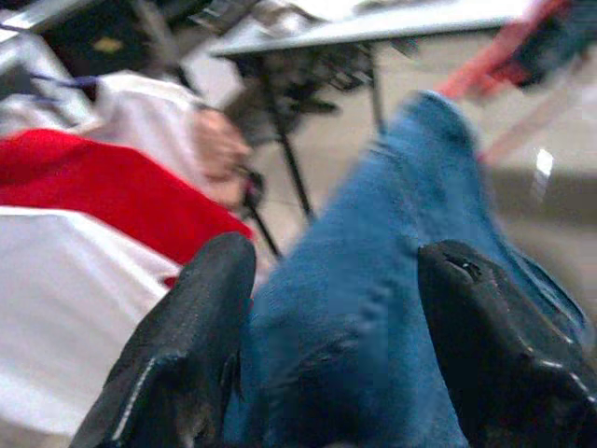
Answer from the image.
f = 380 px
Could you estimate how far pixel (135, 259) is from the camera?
~51.2 centimetres
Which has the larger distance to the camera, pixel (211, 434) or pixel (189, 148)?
Pixel (189, 148)
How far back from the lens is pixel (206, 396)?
~6.1 centimetres
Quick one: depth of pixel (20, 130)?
~48.5 centimetres
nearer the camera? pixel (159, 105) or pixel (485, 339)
Pixel (485, 339)
